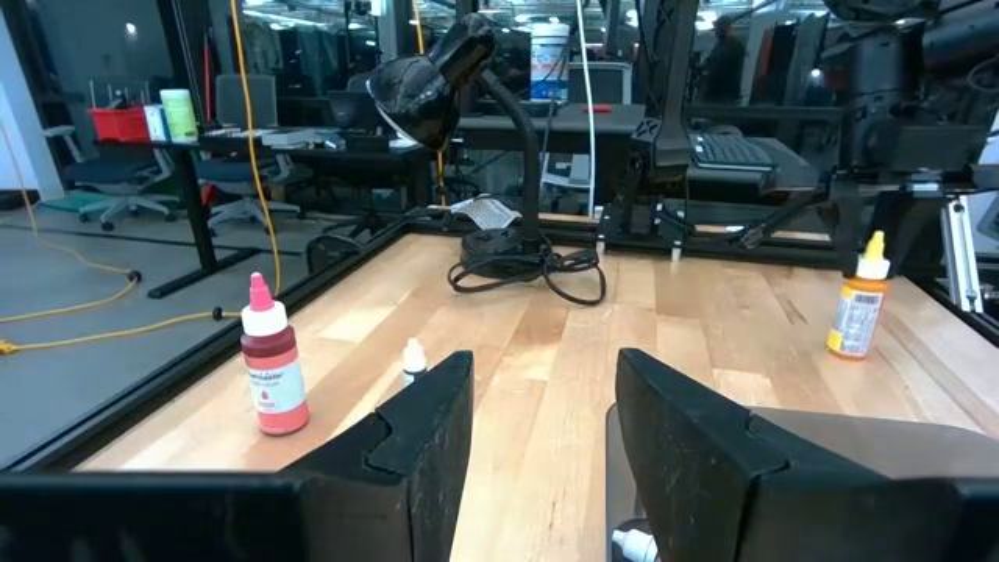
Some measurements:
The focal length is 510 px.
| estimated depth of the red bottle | 13.6 inches. |
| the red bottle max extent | 4.6 inches. |
